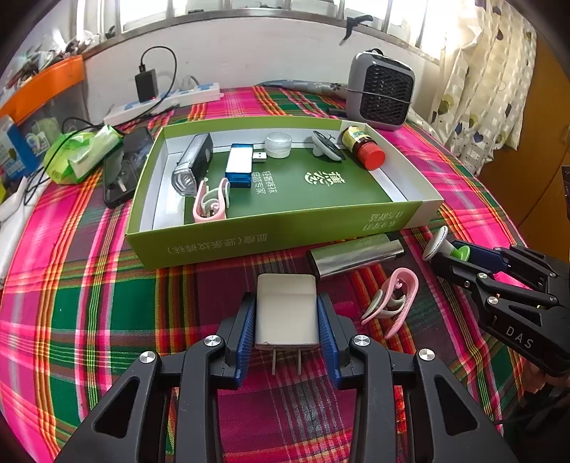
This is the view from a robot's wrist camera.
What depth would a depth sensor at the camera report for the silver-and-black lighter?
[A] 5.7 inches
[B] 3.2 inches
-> [A]
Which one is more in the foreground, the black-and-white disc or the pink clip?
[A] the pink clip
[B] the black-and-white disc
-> [A]
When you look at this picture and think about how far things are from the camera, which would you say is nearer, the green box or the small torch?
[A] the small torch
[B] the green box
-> [B]
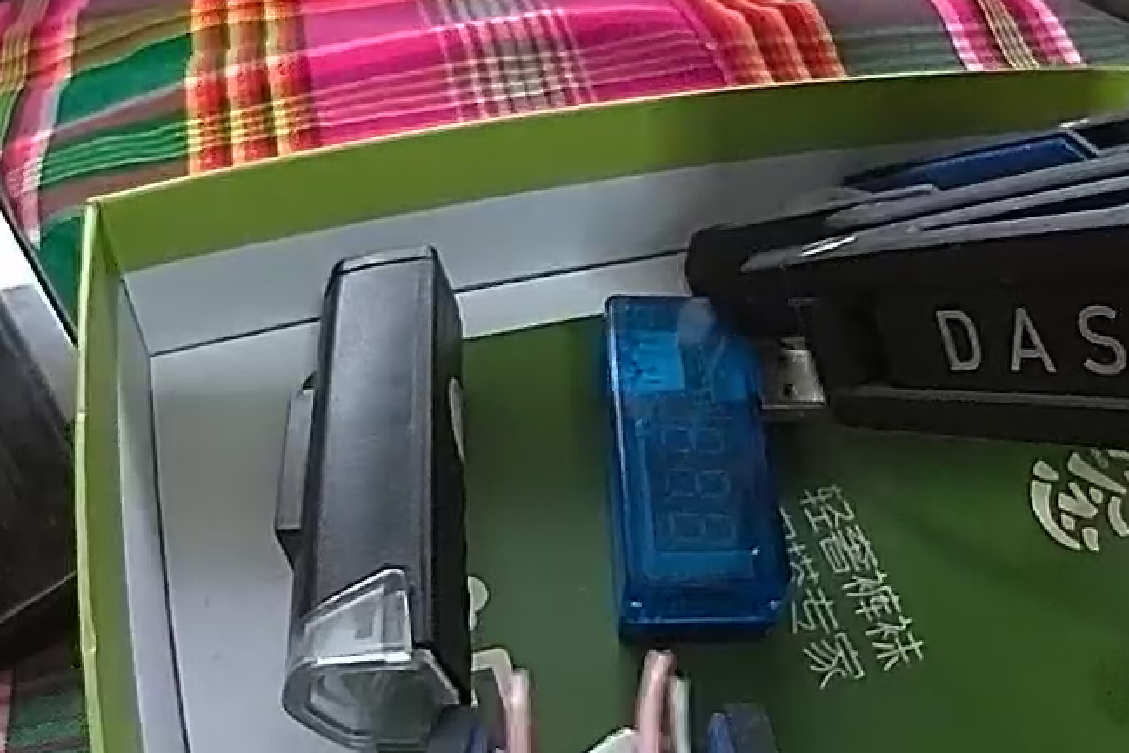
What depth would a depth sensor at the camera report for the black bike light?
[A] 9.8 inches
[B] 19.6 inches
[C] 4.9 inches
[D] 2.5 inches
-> [C]
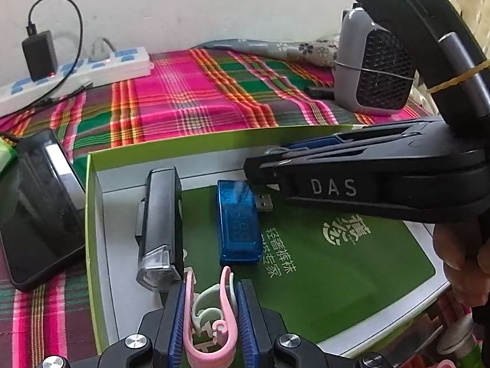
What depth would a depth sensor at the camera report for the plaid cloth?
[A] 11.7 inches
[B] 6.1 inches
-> [A]
